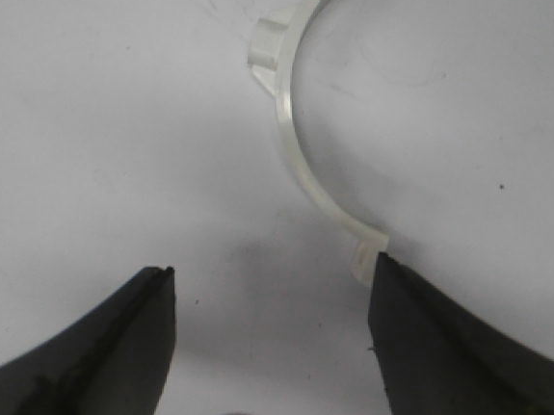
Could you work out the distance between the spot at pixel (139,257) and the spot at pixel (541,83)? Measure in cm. 17.9 centimetres
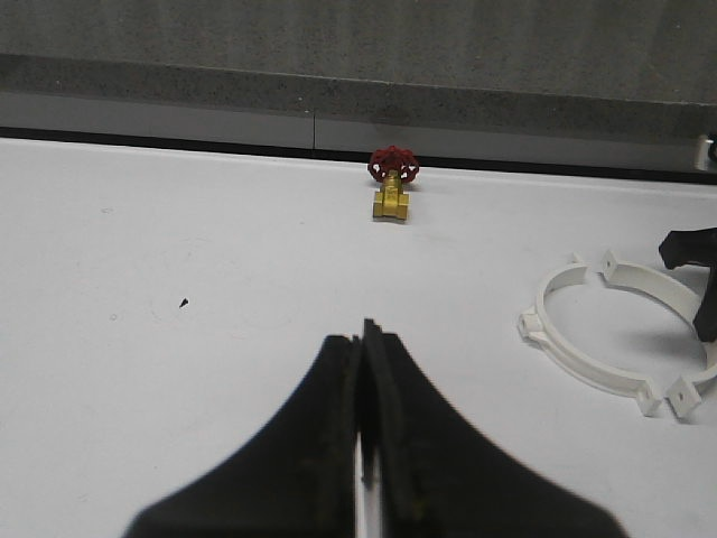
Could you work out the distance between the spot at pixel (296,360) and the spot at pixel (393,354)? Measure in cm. 30.4 centimetres
